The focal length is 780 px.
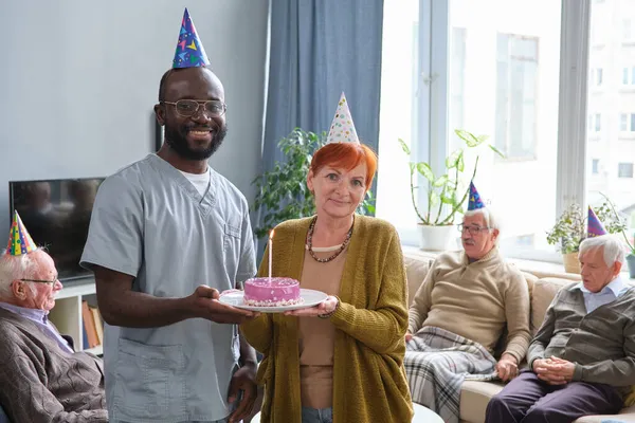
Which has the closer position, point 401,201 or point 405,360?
point 405,360

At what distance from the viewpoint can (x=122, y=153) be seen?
176 inches

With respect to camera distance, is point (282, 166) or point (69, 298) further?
point (282, 166)

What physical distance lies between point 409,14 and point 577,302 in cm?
221

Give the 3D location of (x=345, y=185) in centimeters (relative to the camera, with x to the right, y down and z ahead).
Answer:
(6, -6, 181)

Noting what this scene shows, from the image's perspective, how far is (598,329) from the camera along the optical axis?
3.02 meters

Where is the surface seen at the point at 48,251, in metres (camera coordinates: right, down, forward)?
(-1.35, 0.20, 3.90)

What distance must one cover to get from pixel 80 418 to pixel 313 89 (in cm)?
286

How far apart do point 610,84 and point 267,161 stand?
2.20m

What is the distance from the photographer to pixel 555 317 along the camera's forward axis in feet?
10.7

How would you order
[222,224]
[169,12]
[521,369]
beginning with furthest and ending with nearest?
[169,12] > [521,369] > [222,224]

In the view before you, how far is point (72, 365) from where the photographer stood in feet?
8.95

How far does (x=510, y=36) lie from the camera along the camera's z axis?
4.26 meters

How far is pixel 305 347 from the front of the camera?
1.77m

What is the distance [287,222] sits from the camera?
6.20ft

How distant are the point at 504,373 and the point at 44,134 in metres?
2.61

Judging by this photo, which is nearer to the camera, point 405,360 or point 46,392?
point 46,392

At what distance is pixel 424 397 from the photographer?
10.6 feet

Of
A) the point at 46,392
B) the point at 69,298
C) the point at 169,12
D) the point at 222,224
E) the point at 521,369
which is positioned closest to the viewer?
the point at 222,224

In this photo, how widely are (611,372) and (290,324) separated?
5.46 feet

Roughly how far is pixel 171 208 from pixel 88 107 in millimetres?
2901

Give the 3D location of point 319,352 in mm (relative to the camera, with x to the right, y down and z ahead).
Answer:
(4, 320, 1767)

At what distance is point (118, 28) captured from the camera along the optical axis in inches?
174
